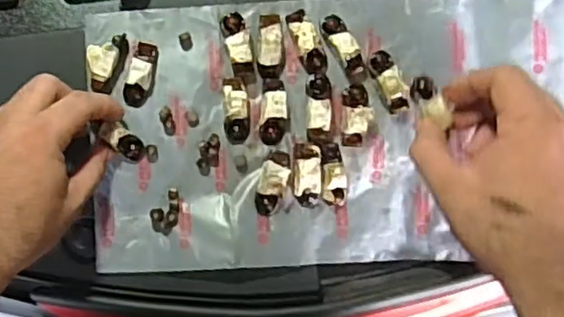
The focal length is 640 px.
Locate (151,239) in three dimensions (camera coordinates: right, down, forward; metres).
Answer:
(-0.093, 0.057, 0.448)

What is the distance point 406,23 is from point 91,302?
29.4 centimetres

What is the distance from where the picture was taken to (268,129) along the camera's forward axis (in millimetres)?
447

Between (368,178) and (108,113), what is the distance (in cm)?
18.6

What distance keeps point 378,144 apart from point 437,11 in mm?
100

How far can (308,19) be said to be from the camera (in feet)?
1.436

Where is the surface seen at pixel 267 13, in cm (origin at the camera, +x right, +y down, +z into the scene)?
(-1.0, -10.1, 43.9)

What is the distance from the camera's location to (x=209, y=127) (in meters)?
0.445

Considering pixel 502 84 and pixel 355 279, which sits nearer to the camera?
pixel 502 84

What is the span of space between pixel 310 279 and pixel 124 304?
131mm

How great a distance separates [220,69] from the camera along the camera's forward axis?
0.442 m

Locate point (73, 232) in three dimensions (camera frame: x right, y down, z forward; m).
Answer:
(-0.148, 0.053, 0.441)

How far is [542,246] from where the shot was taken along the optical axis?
1.144 ft

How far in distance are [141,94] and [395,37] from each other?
18.1 cm

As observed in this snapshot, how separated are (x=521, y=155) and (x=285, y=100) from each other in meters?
0.149

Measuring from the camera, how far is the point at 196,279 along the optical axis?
1.467ft

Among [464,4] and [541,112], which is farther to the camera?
[464,4]

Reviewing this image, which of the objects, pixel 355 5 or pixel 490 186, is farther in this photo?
pixel 355 5

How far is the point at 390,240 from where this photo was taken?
46.7cm

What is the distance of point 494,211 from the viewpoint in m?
0.359

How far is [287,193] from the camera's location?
0.456 metres
